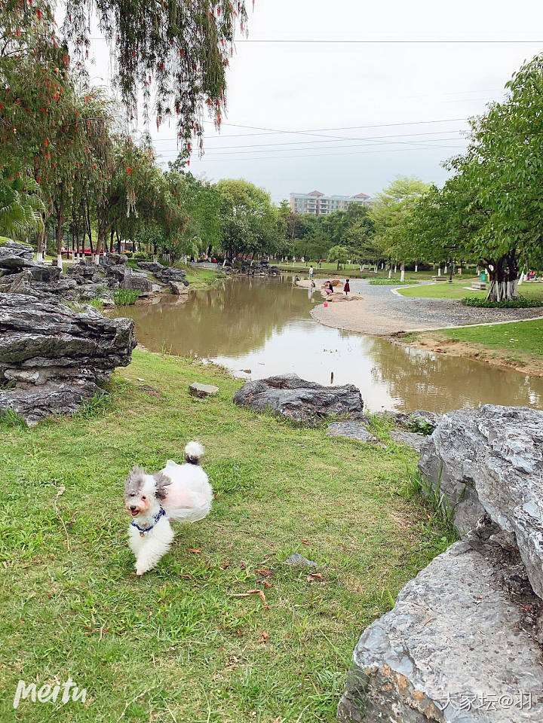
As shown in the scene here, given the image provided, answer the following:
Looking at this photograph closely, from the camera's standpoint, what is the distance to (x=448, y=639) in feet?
7.37

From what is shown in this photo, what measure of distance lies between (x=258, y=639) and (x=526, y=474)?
1.72 m

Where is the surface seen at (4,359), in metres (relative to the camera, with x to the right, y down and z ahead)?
(-3.35, -0.02, 6.34)

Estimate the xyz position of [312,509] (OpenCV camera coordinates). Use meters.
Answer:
(0.35, 1.27, 4.33)

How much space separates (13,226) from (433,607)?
45.2 feet

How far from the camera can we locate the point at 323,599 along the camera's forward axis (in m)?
3.18

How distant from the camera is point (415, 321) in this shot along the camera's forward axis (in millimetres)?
21797

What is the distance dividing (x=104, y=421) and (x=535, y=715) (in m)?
5.38

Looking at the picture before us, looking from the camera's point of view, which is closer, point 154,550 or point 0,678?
point 0,678

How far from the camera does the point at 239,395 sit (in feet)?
26.1

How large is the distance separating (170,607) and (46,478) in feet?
6.97

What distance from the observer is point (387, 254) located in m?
52.0

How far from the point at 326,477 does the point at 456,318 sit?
1858cm

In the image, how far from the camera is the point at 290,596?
3203 mm

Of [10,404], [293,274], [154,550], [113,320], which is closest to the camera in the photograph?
[154,550]

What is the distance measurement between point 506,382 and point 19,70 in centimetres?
1168

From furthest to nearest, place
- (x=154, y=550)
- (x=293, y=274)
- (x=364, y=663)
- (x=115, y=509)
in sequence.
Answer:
(x=293, y=274) > (x=115, y=509) > (x=154, y=550) > (x=364, y=663)

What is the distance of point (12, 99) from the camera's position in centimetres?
567

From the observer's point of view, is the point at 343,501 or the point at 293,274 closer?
the point at 343,501

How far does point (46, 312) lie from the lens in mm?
7078

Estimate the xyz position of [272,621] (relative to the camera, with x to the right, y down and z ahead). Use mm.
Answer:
(7, 1530, 2967)

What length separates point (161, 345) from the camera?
51.1 ft

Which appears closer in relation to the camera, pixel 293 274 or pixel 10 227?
pixel 10 227
